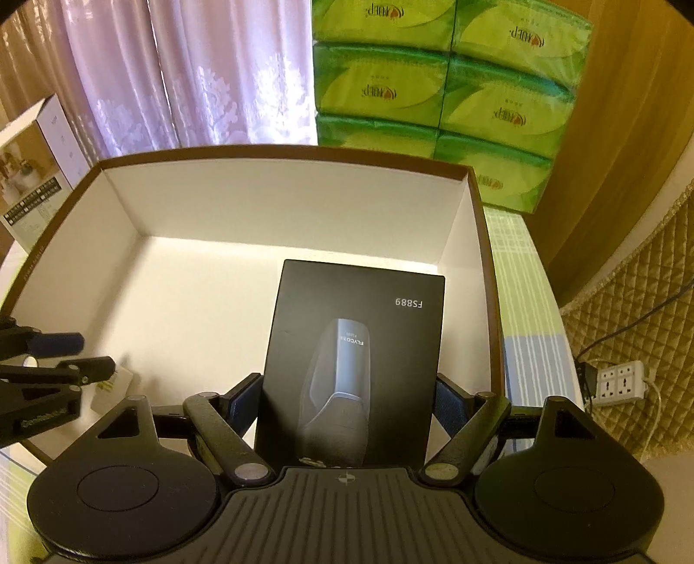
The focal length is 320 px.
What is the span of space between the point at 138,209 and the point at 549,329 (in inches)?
17.20

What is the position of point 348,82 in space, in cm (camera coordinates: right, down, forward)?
(0.3, -21.5, 26.9)

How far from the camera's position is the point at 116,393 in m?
0.212

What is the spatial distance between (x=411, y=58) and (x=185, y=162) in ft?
0.730

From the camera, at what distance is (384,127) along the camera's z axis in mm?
302

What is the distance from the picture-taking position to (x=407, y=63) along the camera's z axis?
24.0 cm

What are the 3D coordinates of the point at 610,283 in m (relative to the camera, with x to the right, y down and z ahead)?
(0.586, -0.038, 0.541)

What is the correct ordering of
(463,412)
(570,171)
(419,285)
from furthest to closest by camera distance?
1. (570,171)
2. (419,285)
3. (463,412)

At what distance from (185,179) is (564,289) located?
2.882 feet

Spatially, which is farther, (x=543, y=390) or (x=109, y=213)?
(x=109, y=213)

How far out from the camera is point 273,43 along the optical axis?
86.5 centimetres

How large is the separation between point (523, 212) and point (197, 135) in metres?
1.289

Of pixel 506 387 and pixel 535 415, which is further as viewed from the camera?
pixel 506 387

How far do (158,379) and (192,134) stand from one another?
125.6 centimetres

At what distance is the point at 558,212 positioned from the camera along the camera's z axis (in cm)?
50.6

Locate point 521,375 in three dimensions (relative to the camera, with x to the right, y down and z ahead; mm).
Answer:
(152, 65, 247)

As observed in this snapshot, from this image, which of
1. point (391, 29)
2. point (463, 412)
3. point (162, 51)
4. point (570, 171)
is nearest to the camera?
point (463, 412)

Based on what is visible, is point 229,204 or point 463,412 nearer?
point 463,412

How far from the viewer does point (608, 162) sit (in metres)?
0.390

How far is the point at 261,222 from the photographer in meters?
0.285

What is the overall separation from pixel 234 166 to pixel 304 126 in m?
1.121

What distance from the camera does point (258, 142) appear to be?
124.9cm

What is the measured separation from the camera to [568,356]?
0.254m
